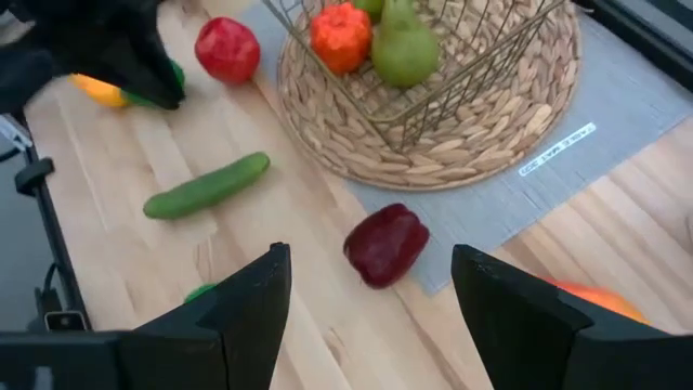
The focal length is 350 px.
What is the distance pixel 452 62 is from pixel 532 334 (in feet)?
1.389

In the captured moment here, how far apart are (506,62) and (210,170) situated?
0.394 meters

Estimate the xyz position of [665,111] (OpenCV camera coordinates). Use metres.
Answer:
(0.351, -0.095, 0.378)

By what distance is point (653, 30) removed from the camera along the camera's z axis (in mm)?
391

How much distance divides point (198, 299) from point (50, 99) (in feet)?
2.257

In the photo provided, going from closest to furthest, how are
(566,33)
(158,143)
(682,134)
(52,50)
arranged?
(52,50), (682,134), (566,33), (158,143)

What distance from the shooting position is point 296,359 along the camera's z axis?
37.2cm

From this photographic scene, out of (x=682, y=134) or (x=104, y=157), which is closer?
(x=682, y=134)

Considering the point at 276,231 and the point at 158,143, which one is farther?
the point at 158,143

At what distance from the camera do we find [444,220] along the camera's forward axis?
38.6cm

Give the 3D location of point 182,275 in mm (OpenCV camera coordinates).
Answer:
(-196, 94, 425)

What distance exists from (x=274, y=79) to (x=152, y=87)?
241 millimetres

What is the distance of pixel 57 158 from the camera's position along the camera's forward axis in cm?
52.0

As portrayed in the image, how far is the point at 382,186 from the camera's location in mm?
403

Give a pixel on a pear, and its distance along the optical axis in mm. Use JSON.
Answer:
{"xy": [403, 49], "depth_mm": 376}

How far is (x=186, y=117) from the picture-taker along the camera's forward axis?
49.8cm

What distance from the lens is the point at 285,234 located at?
417mm

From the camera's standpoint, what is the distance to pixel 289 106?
1.507 ft
